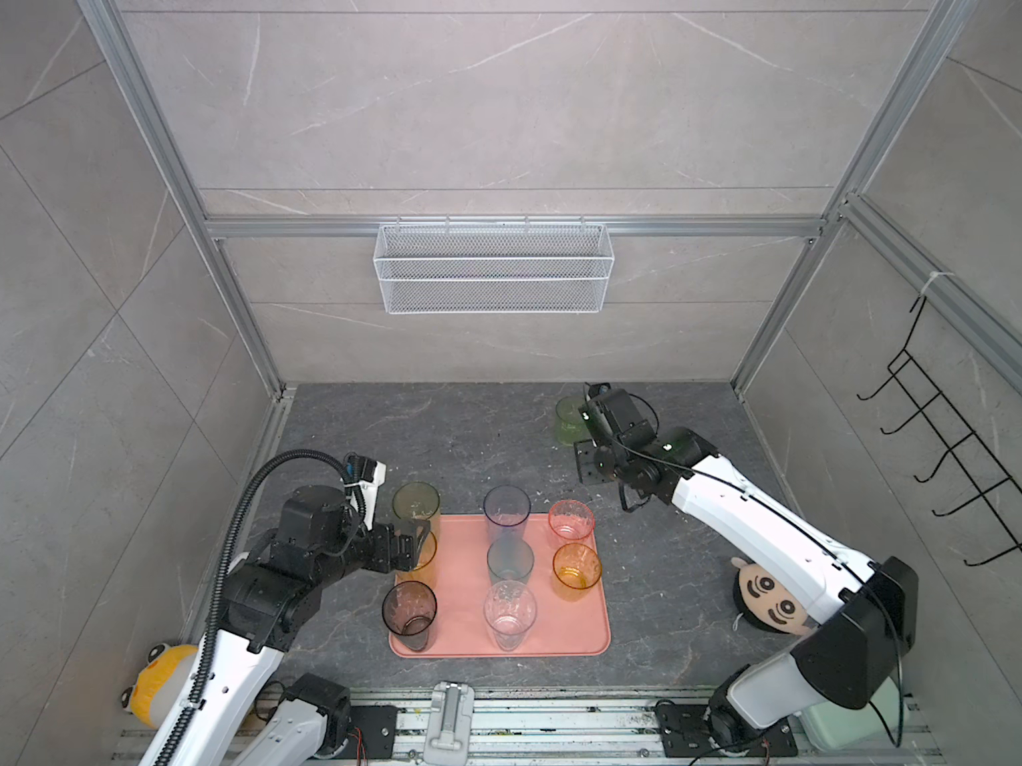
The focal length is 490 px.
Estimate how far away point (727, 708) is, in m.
0.654
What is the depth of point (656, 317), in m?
1.107
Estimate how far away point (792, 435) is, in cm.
110.3
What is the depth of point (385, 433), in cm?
114.0
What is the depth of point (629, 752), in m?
0.741
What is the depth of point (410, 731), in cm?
76.4
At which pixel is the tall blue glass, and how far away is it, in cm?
(507, 507), 88.0 cm
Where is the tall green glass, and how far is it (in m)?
(421, 499), 0.883 m
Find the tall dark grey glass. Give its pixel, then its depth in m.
(409, 615), 0.833 m
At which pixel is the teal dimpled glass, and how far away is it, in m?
(510, 559), 0.884 m
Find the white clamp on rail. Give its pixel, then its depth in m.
(447, 743), 0.719 m
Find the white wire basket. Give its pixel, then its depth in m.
(468, 278), 0.957 m
